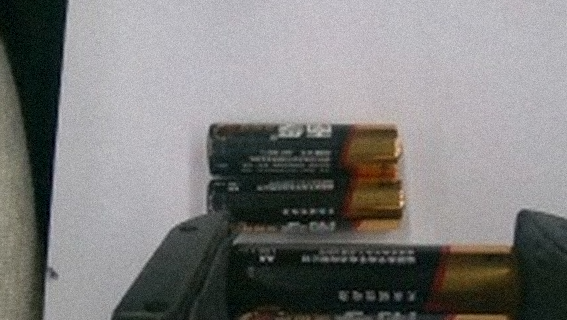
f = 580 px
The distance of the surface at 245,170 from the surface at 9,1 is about 20 centimeters.
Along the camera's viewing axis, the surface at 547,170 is 16 centimeters out.
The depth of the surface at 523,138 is 16 centimeters.
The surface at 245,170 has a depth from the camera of 15 centimeters.
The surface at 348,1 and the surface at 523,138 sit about 6 centimeters from each other.
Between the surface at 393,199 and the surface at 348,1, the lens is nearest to the surface at 393,199.
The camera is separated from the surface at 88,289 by 15 centimeters.
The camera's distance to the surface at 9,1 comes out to 29 centimeters.
